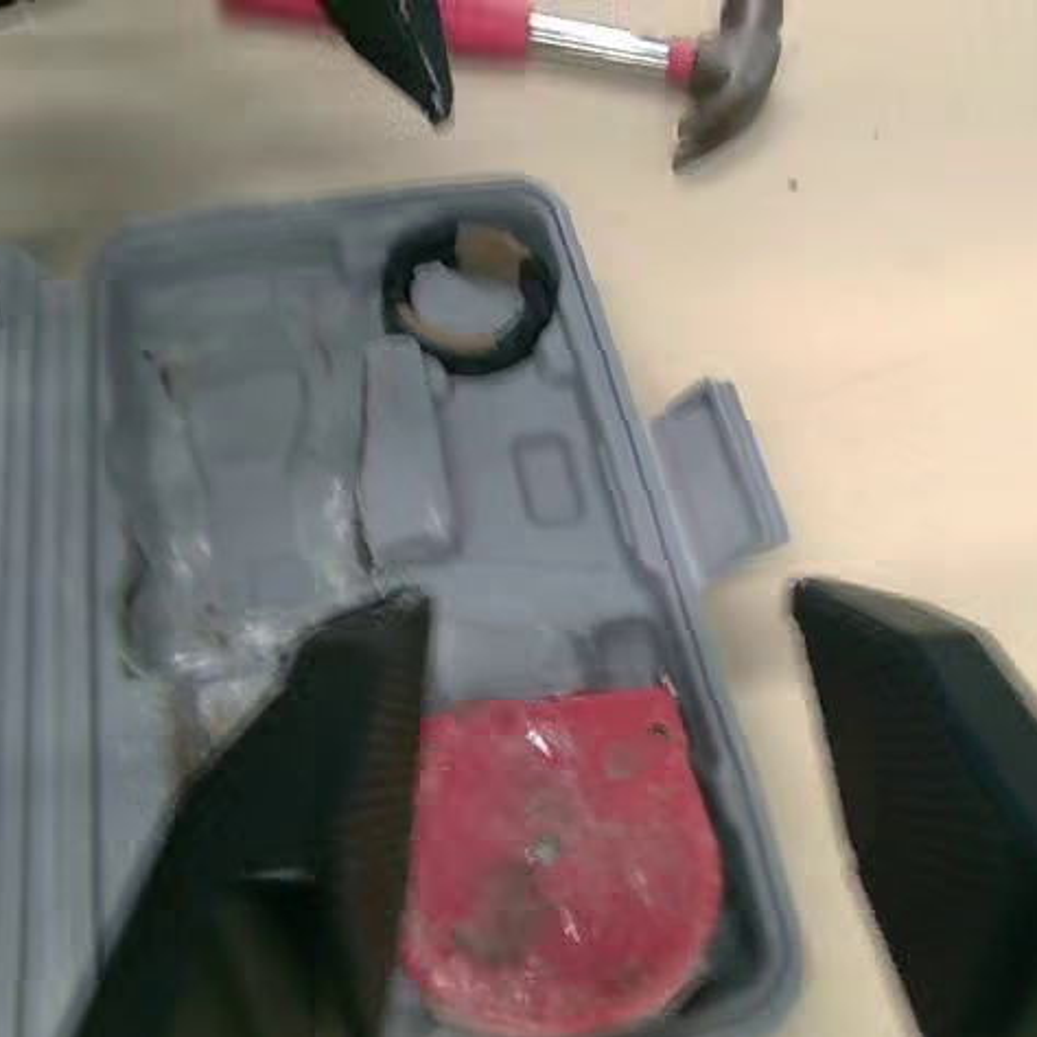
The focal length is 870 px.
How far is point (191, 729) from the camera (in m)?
0.167
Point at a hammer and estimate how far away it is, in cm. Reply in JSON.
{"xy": [727, 66], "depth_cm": 25.9}
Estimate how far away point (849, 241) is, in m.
0.251
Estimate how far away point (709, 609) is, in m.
0.193
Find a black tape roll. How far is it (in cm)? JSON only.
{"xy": [473, 250], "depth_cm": 22.2}
